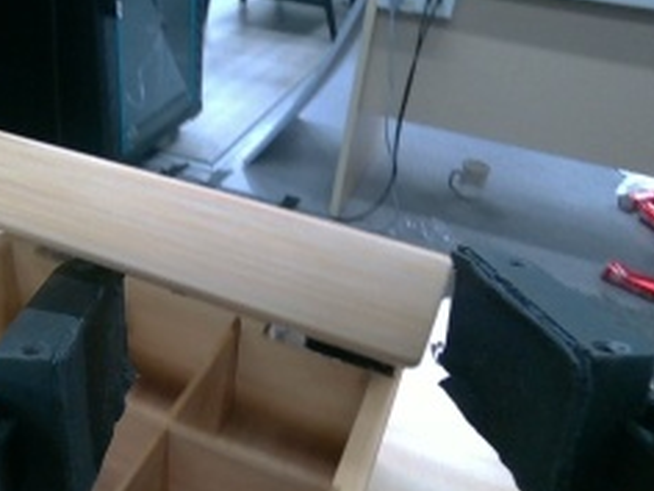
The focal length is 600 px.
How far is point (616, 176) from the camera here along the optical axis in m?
2.315

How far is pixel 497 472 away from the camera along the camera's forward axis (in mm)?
329

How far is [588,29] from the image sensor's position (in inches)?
55.82

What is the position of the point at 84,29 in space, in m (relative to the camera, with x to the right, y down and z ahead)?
(-0.561, -0.502, 1.333)

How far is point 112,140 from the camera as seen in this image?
5.037 feet

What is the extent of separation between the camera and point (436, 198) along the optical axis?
200.3 centimetres

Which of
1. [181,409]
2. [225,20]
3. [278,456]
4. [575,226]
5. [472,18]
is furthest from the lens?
[225,20]

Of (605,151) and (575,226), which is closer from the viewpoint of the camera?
(605,151)

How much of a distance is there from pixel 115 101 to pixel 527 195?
1.362 meters

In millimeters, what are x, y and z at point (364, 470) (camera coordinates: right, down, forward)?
(12, 79, 214)

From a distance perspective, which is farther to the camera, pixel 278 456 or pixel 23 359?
pixel 278 456

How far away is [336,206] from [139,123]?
65.6 cm

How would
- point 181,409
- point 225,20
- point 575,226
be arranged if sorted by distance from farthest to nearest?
point 225,20 > point 575,226 > point 181,409

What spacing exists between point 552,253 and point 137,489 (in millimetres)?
1760

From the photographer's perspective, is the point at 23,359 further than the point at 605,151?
No

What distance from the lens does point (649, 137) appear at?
1.512 m

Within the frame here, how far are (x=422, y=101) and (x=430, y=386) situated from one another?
131.2 cm

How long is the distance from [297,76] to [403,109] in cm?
122.7

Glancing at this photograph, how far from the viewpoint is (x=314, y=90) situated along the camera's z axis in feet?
6.782

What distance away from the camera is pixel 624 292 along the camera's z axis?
5.664 feet

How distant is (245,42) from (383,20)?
1722 mm

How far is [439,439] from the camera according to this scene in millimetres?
341

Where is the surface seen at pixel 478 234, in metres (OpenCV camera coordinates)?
(0.437, -0.032, 1.870)
